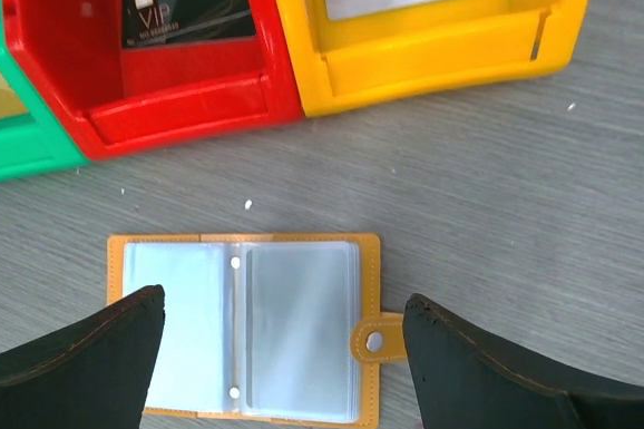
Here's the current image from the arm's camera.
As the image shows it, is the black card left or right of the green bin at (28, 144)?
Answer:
right
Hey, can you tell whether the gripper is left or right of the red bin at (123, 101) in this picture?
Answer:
right
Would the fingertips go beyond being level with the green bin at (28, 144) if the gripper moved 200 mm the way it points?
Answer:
yep
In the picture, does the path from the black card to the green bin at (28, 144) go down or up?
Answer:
down
